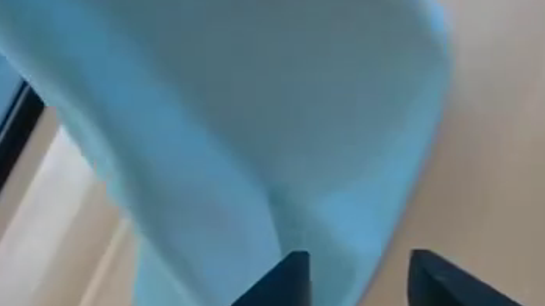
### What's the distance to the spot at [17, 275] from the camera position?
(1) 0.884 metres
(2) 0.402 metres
2

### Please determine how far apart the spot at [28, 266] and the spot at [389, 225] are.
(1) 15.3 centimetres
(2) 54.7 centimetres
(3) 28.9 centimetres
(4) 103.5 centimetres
3

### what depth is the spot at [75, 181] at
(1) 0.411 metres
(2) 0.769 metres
1

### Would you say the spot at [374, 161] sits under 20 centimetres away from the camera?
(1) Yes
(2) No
2

